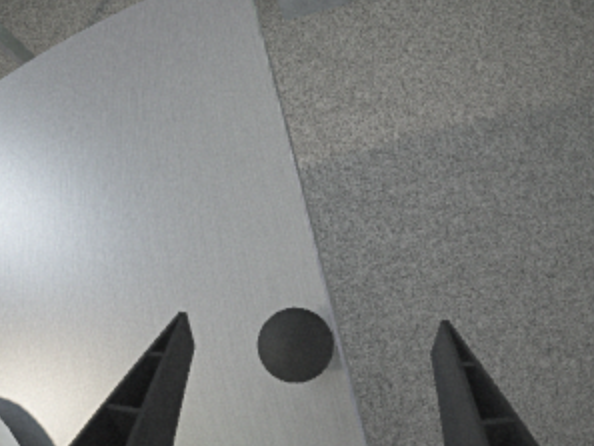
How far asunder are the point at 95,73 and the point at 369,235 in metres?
0.95

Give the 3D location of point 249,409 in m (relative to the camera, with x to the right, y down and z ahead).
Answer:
(-0.028, 0.107, 0.222)

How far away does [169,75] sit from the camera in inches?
12.18

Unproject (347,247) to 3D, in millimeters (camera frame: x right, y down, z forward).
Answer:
(143, 68, 1184)

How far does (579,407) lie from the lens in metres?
0.91

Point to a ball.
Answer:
[295,345]

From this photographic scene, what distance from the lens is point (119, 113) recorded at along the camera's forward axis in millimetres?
308

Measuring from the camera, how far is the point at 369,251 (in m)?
1.17

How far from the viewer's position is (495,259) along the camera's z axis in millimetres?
1090

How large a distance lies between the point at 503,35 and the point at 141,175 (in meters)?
1.50

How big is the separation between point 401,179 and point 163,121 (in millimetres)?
1008

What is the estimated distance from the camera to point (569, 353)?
964mm

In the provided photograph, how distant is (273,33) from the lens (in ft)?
4.88

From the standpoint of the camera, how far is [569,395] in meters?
0.93
